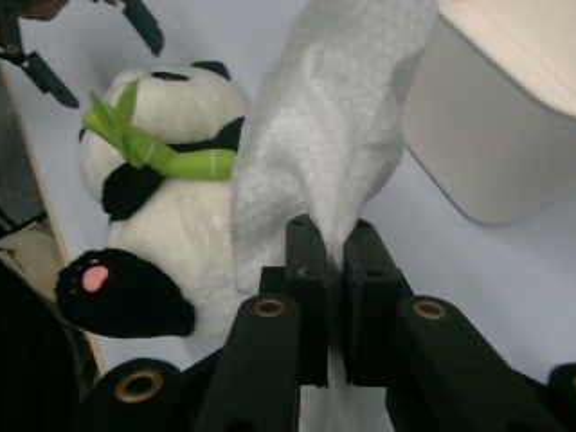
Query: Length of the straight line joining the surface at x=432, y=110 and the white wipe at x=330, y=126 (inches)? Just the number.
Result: 8.6
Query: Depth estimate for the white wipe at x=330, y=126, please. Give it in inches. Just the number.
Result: 3.9
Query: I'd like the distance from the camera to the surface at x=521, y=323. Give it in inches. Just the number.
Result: 11.3
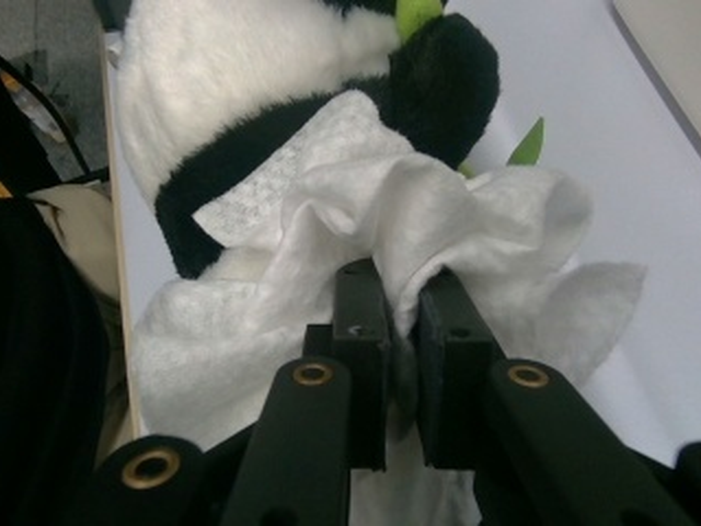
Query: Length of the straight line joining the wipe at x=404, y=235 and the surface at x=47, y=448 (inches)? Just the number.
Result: 12.7
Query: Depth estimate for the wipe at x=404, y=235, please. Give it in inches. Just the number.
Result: 3.7
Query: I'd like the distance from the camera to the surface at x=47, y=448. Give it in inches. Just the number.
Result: 12.0
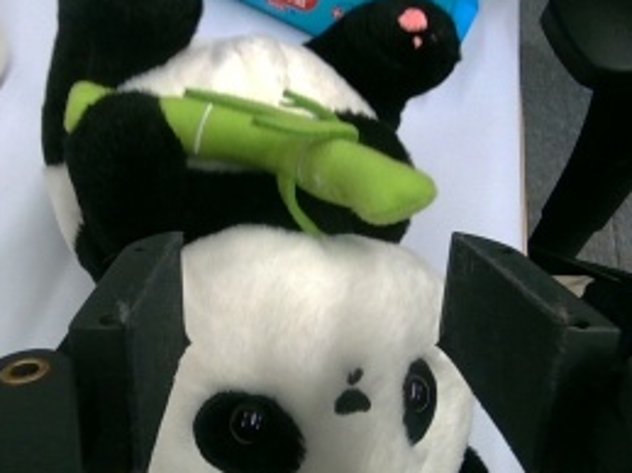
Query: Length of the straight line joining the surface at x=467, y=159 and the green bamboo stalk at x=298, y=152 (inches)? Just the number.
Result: 7.6
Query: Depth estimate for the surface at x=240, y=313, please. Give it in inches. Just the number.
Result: 5.4
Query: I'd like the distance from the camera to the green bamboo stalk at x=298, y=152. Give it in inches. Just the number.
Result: 6.1
